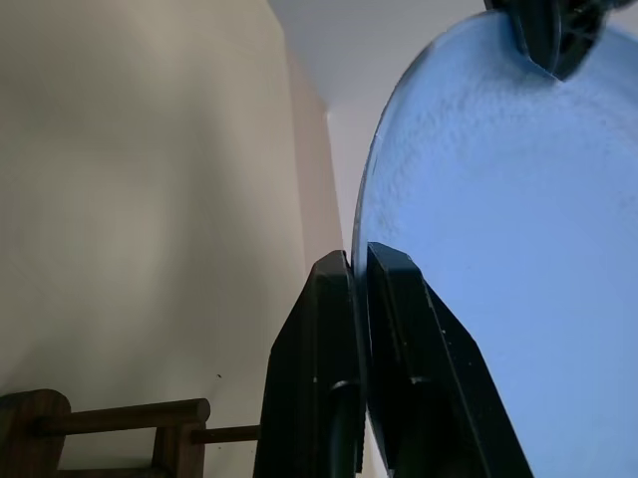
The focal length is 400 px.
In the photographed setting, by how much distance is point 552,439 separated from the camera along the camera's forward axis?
0.119 m

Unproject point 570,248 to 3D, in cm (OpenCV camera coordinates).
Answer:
(9.4, 0.3, 14.4)

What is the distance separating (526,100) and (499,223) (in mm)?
50

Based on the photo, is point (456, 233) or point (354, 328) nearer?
point (354, 328)

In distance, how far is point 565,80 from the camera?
151 mm

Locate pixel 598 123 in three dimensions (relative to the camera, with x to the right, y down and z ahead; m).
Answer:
(0.115, -0.047, 0.158)

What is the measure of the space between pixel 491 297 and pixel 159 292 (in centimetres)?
20.1

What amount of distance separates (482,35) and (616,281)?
102 mm

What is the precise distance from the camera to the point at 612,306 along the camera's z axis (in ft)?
0.462

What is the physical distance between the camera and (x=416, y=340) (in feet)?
0.212

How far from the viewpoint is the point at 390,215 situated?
4.39 inches

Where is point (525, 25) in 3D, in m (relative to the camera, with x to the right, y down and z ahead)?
(0.072, -0.073, 0.133)

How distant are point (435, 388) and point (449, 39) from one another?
0.104 m

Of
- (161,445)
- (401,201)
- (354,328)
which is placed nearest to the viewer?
(354,328)

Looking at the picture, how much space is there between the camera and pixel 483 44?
0.423 ft

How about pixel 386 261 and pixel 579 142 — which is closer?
pixel 386 261

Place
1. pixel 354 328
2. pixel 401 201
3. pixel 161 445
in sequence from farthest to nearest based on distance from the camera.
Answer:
pixel 161 445 → pixel 401 201 → pixel 354 328

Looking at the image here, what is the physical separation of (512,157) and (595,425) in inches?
3.64

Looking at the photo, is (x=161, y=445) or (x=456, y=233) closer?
(x=456, y=233)

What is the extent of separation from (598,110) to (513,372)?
11.3cm

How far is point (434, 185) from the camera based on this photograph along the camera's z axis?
0.404ft

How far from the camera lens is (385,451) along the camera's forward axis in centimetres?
7.1

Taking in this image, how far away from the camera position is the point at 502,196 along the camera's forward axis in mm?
137
